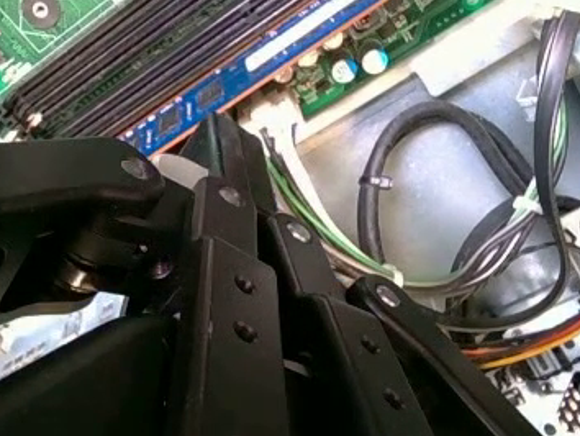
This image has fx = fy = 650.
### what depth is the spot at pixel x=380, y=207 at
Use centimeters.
Around 26.0 centimeters.

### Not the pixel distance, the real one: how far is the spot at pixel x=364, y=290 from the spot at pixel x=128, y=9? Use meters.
roughly 0.117 meters

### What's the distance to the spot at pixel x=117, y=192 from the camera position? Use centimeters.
10.1 centimeters from the camera.

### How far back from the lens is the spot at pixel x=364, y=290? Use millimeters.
120 millimeters or so.

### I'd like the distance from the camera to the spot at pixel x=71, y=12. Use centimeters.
It's 18.9 centimeters away.

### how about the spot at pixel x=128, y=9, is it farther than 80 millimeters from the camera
Yes

